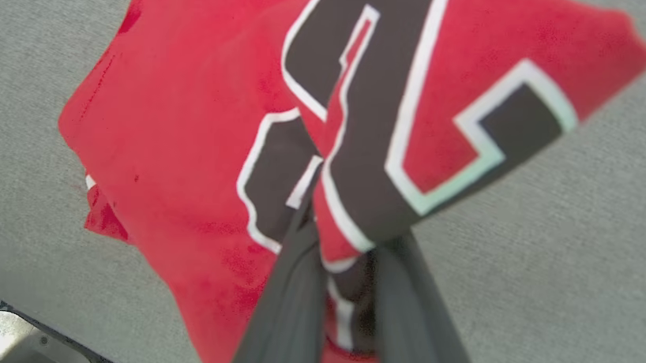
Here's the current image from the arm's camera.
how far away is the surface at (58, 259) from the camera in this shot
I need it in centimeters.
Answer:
24.0 centimeters.
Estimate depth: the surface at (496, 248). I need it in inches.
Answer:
8.3 inches.
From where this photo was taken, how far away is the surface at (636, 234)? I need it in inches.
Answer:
8.2 inches.
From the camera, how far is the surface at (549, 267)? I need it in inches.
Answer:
8.3 inches.
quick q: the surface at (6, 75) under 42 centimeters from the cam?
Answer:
Yes.
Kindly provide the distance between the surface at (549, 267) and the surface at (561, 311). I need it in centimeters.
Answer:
2.5 centimeters.
